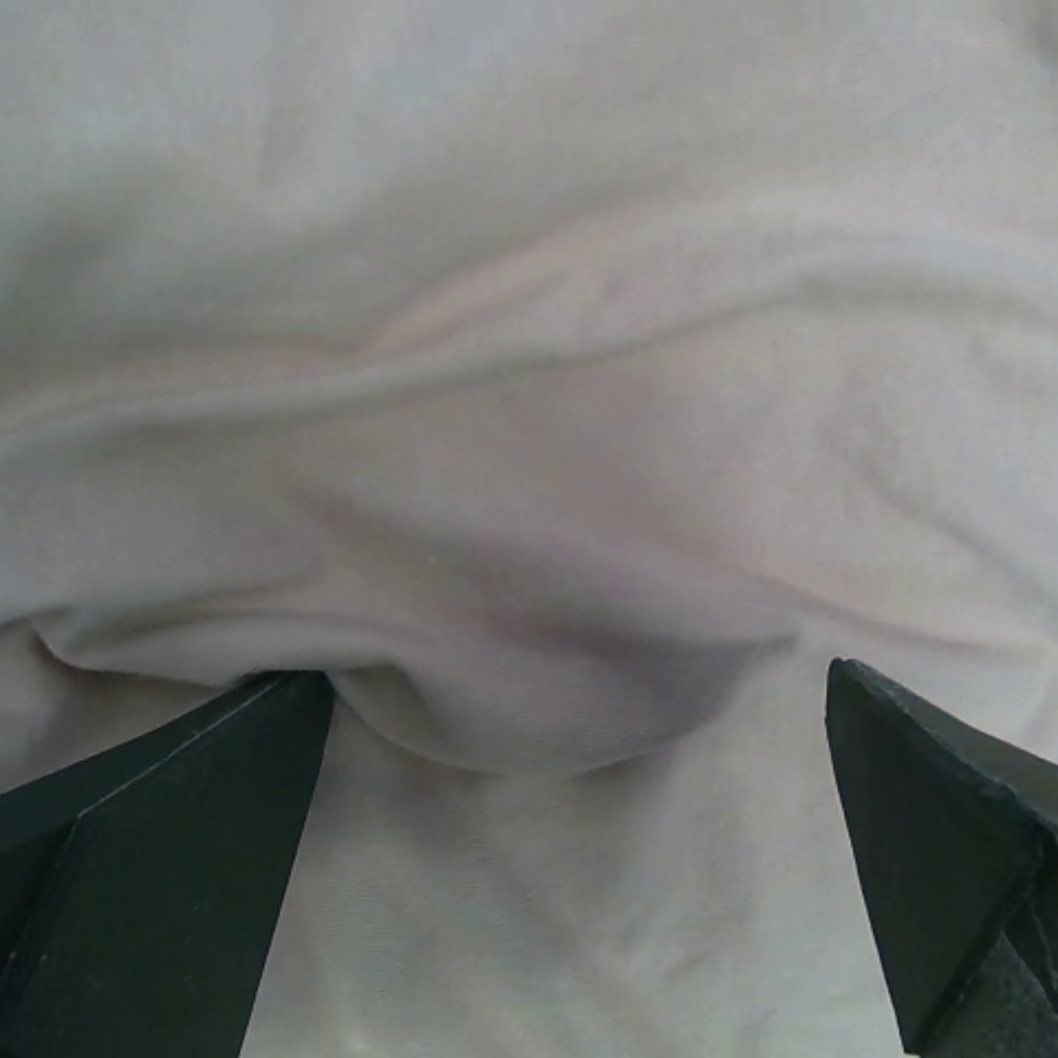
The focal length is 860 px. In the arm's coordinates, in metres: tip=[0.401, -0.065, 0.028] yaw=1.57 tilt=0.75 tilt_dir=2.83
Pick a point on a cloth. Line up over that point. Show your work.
Cloth: pixel (558, 373)
Spot straight below the gripper: (562, 664)
Error right in the image ≈ 0.000 m
Error up in the image ≈ 0.052 m
Image right, in the arm's axes = (cos(yaw), sin(yaw)) = (cos(1.57), sin(1.57)) = (0.001, 1.000)
Image up, in the arm's axes = (-sin(yaw), cos(yaw)) = (-1.000, 0.001)
Move = error right * image right + error up * image up = 0.000 * (0.001, 1.000) + 0.052 * (-1.000, 0.001) = (-0.052, 0.000) m
Goal = tip + move = (0.401, -0.065) + (-0.052, 0.000) = (0.349, -0.065) m
Distance to move = sqrt((-0.052)^2 + 0.000^2) = 0.052 m
Lined up before moving (within 0.02 m)? 0.052 >= 0.02, so no
